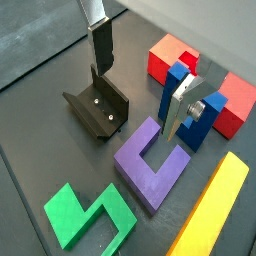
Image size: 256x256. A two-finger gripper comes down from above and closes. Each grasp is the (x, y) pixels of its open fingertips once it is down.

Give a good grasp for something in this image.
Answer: [[153, 161], [179, 200]]

